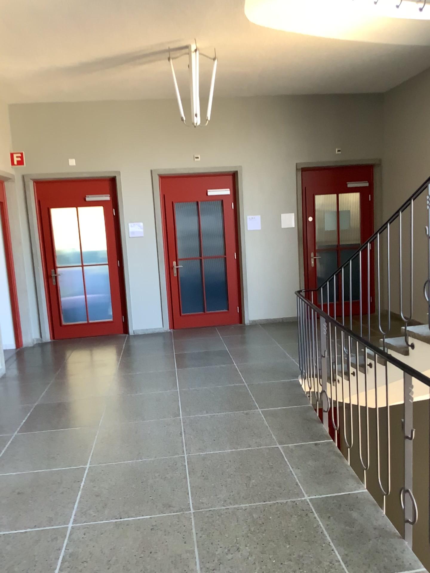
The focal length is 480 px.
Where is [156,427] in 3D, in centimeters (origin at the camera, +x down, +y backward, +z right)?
(120, -386, -47)

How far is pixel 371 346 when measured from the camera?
3059mm

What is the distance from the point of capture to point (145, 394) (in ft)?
15.2

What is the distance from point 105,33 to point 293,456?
3.97 metres

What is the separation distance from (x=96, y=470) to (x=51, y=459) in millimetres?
413

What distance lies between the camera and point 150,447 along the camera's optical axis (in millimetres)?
3520

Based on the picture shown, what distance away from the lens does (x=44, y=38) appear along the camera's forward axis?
439 centimetres

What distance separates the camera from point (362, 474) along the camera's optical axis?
9.37ft

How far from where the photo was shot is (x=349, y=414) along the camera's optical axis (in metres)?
3.13

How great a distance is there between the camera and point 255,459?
329cm

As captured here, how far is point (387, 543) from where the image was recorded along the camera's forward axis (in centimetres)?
238

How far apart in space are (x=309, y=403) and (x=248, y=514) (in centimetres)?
165

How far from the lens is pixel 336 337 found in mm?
3715

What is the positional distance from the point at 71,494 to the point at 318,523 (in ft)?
4.92

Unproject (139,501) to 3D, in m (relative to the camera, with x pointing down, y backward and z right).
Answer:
(1.33, -2.85, -0.45)

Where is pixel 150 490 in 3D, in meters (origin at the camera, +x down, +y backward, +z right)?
(1.31, -2.96, -0.40)
